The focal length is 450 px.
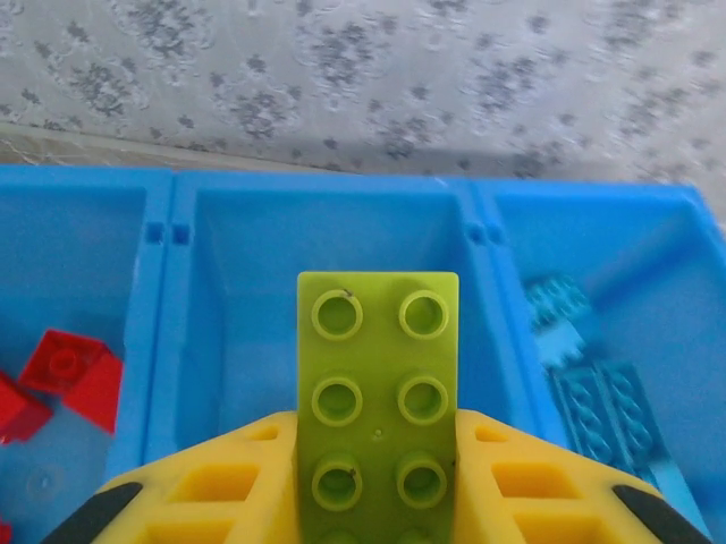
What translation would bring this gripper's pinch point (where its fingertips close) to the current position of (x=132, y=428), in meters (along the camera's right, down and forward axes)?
(-0.086, 0.021, 0.064)

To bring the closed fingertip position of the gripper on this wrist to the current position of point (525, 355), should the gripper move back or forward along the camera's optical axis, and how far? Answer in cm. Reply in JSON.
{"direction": "forward", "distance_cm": 10.6}

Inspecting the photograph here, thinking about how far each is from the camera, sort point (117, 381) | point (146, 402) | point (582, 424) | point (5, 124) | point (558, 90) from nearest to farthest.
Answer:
point (146, 402)
point (117, 381)
point (582, 424)
point (558, 90)
point (5, 124)

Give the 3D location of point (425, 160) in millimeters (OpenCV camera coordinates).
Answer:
(49, -96, 379)

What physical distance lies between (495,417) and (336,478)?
13.6cm

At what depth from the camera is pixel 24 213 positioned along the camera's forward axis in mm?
207

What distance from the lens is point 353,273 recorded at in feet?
0.272

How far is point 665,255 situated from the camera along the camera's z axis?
28.7 centimetres

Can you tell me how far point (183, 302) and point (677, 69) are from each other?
342 millimetres

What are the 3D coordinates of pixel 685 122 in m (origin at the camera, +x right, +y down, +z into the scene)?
(0.240, -0.114, 0.333)

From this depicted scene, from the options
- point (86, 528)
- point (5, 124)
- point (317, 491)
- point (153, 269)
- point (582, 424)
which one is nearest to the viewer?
point (86, 528)

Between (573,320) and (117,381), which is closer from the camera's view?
(117,381)

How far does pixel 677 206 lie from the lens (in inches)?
10.60

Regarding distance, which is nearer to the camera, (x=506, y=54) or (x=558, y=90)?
(x=506, y=54)

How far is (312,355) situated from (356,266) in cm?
20.3

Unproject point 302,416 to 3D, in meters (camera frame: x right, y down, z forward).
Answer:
(-0.012, 0.027, 0.083)

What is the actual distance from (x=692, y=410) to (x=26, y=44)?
0.496 m

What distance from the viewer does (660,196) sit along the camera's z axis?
26.5cm

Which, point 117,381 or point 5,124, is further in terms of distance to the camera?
point 5,124

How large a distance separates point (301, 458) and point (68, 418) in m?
0.237

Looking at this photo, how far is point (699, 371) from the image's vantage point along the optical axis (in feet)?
0.871

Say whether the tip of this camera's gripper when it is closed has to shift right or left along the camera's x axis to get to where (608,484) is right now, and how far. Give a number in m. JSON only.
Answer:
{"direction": "right", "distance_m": 0.032}

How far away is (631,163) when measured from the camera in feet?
1.222

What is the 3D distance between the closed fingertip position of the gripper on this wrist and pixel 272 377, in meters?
0.202

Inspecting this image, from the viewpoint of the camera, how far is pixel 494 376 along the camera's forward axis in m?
0.202

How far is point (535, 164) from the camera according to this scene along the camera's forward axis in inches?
14.88

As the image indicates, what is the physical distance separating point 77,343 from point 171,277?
11.1cm
